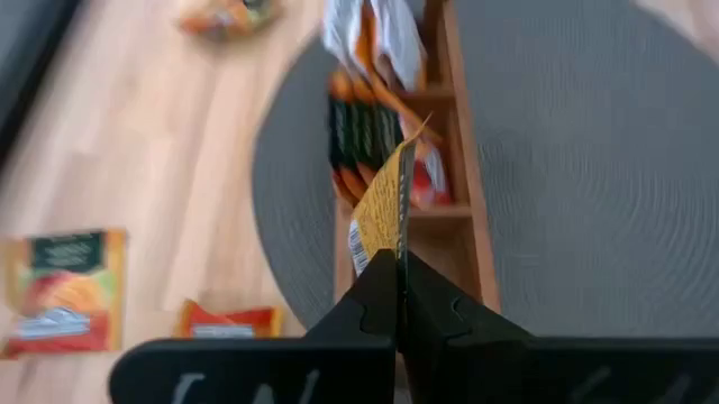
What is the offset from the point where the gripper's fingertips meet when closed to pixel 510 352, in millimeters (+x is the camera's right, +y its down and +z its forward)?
(5, -4, -72)

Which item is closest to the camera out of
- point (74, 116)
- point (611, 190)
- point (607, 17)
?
point (611, 190)

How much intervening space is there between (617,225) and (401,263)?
215 mm

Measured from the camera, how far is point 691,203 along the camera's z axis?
24.4 centimetres

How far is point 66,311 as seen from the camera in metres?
0.214

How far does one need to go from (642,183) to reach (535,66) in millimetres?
117

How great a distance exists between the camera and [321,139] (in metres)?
0.263

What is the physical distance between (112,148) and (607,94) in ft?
1.221

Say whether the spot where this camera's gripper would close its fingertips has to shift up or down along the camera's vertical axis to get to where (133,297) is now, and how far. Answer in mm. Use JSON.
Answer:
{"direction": "down", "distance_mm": 38}

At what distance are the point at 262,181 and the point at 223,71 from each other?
106 millimetres

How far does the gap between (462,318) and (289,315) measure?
0.173 m

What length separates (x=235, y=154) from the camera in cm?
26.0

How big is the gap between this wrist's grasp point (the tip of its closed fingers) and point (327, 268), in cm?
12.5

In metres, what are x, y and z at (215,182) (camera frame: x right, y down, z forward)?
(-0.102, -0.016, 0.252)

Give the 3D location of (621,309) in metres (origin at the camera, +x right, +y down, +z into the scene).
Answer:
(0.158, 0.063, 0.219)

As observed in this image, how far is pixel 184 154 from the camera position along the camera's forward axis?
0.854 feet

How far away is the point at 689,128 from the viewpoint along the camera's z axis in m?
0.265

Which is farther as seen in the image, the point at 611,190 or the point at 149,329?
the point at 611,190

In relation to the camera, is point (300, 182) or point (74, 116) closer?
point (300, 182)

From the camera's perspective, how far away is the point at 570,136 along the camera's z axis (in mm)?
263

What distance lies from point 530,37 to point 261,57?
22.1cm

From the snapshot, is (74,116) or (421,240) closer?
(421,240)

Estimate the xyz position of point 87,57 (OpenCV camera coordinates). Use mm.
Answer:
(-224, -120, 293)

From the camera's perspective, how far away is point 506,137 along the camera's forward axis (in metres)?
0.263

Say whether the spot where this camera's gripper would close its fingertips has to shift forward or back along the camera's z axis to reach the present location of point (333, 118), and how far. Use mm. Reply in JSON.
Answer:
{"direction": "forward", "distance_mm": 75}

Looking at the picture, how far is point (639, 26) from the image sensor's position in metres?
0.301

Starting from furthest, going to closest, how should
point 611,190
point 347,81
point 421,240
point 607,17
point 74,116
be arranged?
point 607,17 > point 74,116 > point 611,190 > point 421,240 > point 347,81
